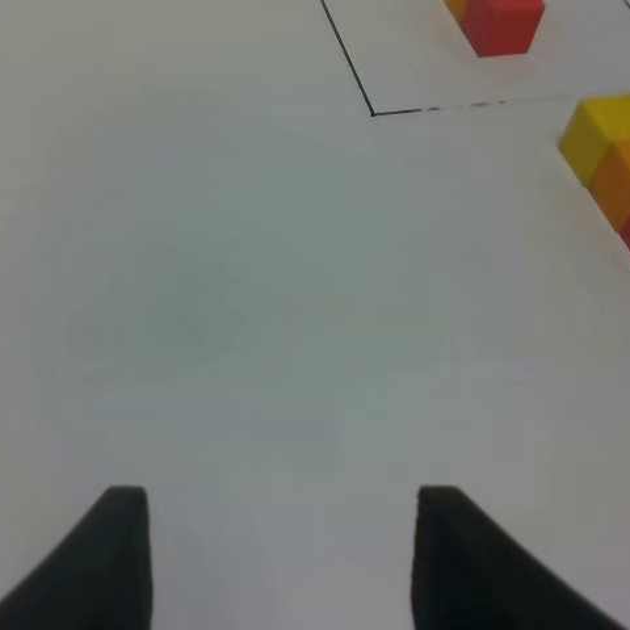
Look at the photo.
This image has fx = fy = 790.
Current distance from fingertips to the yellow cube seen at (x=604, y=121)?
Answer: 449 millimetres.
